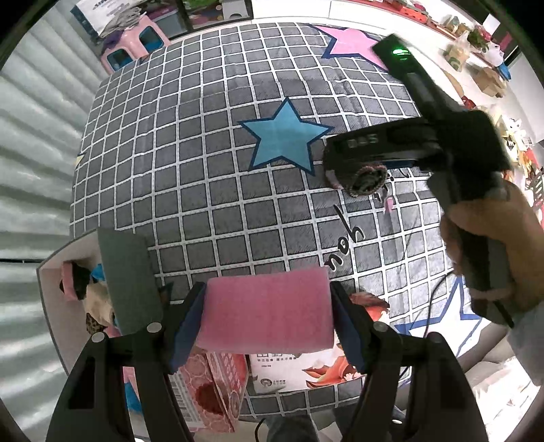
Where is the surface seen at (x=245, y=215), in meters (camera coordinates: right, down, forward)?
(-0.027, -0.021, 0.262)

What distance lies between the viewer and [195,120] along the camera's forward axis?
28.0 cm

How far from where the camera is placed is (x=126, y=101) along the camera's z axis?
294 millimetres

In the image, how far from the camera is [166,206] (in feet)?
0.878

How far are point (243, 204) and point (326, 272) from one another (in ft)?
0.589

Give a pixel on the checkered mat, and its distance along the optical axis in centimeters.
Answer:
(190,177), 27.1 centimeters

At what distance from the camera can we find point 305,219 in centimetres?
25.8

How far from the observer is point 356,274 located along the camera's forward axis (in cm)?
24.8

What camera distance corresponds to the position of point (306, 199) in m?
0.260

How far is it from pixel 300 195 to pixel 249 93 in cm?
18.7

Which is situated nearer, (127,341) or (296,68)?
(127,341)

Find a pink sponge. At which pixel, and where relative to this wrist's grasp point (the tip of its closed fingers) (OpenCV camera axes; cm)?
[267,309], offset (0.0, 0.2, -3.5)

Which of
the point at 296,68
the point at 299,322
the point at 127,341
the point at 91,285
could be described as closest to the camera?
the point at 127,341

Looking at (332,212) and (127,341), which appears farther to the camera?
(332,212)

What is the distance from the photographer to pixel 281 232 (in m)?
0.258

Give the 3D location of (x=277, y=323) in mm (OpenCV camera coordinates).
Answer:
(5, 42, 90)

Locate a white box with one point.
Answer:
(56, 272)

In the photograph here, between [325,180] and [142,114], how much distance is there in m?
0.339

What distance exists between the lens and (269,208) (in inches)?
10.29

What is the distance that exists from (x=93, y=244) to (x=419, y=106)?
1.199 ft
